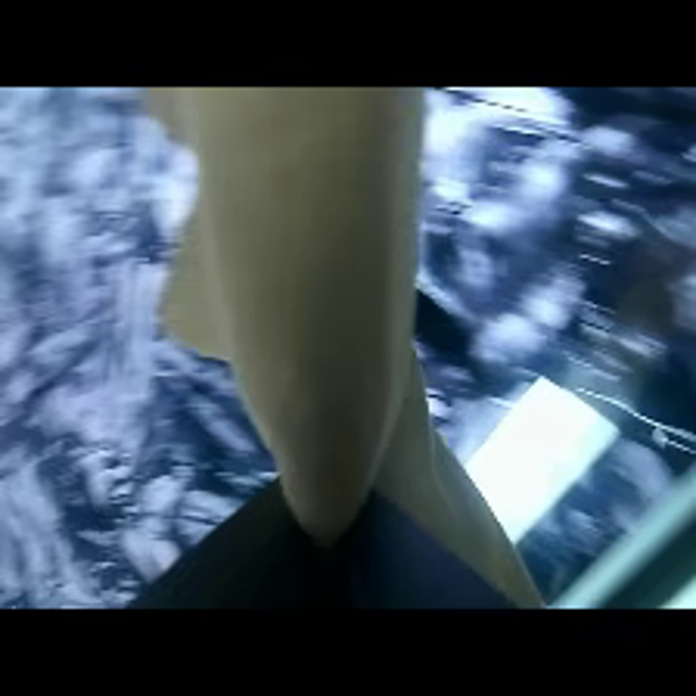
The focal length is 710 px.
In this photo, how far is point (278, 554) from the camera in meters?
0.12

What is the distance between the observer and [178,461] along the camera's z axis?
1.682ft

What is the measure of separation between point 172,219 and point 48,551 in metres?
0.33

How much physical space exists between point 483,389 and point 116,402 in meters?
0.27

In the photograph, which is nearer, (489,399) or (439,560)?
(439,560)

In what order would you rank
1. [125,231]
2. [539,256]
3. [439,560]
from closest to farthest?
[439,560] → [539,256] → [125,231]

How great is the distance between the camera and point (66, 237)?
493 mm

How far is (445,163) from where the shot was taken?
14.37 inches

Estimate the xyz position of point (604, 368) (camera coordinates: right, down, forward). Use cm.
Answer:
(15.2, -0.9, 36.3)

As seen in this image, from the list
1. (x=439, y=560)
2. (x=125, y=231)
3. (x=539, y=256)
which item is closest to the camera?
(x=439, y=560)

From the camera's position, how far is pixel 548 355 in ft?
1.23

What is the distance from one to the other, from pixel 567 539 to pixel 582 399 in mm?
83

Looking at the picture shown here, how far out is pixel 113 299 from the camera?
19.37 inches

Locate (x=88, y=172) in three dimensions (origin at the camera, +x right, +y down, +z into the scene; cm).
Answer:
(-14.1, -14.0, 46.8)

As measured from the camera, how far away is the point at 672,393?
13.87 inches

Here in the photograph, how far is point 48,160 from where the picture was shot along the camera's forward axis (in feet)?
1.58

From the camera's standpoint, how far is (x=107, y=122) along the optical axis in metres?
0.45

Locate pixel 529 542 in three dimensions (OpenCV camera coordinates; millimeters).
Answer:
(129, 89, 409)

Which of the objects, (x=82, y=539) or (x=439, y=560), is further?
(x=82, y=539)

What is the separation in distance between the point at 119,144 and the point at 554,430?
314 millimetres

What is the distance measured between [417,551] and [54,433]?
496 mm

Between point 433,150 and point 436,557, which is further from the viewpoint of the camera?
point 433,150

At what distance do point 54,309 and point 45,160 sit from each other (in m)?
0.10
